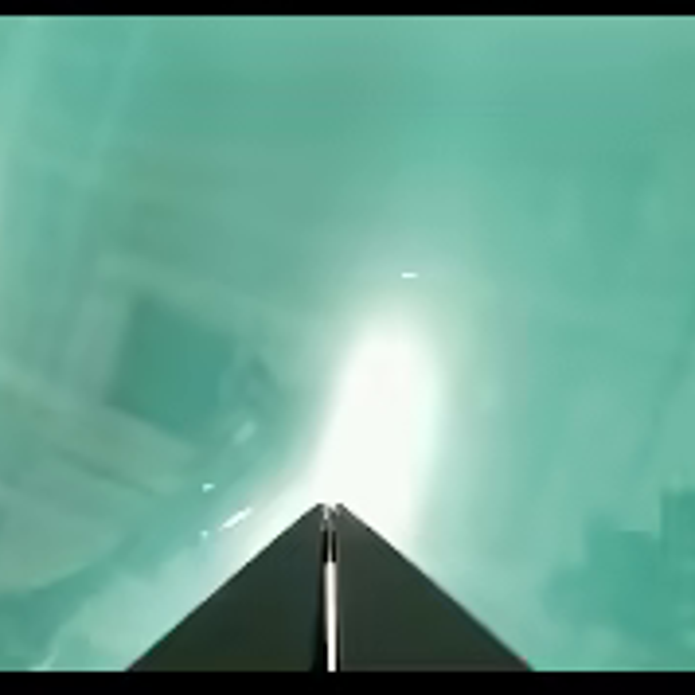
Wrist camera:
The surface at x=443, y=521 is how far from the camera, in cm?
38.1cm.
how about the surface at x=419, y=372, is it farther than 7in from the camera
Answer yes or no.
Yes.
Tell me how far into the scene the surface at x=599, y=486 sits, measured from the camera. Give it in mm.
376mm.
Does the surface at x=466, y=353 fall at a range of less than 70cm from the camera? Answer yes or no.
Yes.
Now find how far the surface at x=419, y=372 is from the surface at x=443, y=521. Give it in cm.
6.5cm.
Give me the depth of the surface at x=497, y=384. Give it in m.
0.387m.
